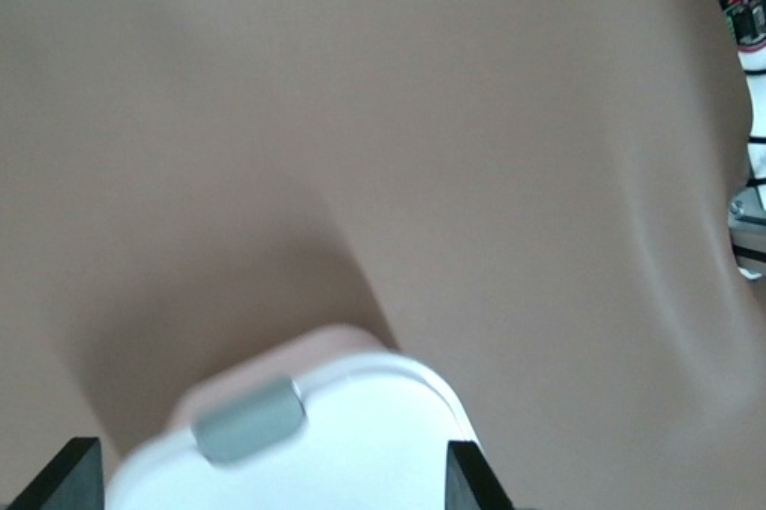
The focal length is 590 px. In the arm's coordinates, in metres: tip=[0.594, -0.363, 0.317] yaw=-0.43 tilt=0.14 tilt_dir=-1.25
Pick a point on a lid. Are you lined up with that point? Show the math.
Lid: at (297, 497)
Spot straight below the gripper: (260, 253)
Gap right in the picture: about 0.016 m
Gap up in the picture: about -0.120 m
Picture right, in the arm's axes = (cos(yaw), sin(yaw)) = (cos(-0.43), sin(-0.43)) = (0.909, -0.417)
Picture up, in the arm's axes = (-sin(yaw), cos(yaw)) = (0.417, 0.909)
Move = gap right * picture right + gap up * picture up = 0.016 * (0.909, -0.417) + (-0.120) * (0.417, 0.909) = (-0.035, -0.116) m
Target = tip + move = (0.594, -0.363) + (-0.035, -0.116) = (0.559, -0.479) m
Distance to move = sqrt((-0.035)^2 + (-0.116)^2) = 0.121 m
Lined up (within 0.02 m)? 0.121 >= 0.02, so no
